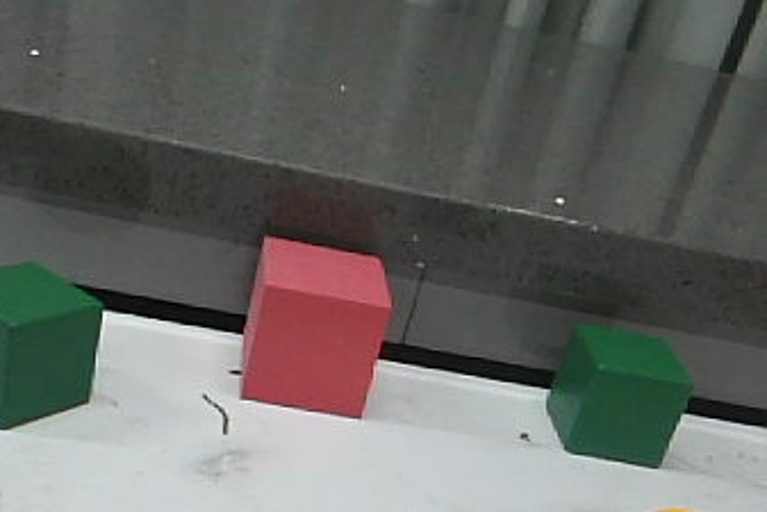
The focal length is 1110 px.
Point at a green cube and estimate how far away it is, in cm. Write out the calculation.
Pixel: (17, 337)
Edges: (11, 427), (24, 264)
Apparent size = √((24 - 11)² + (427 - 264)²) = 164 px
Physical size ≈ 7.1 cm
Depth = focal length × physical size / apparent size = 1110 × 7.1 / 164 = 48.1 cm
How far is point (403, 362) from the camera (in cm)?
60.0
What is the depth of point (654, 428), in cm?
53.5
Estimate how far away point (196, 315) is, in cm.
58.5
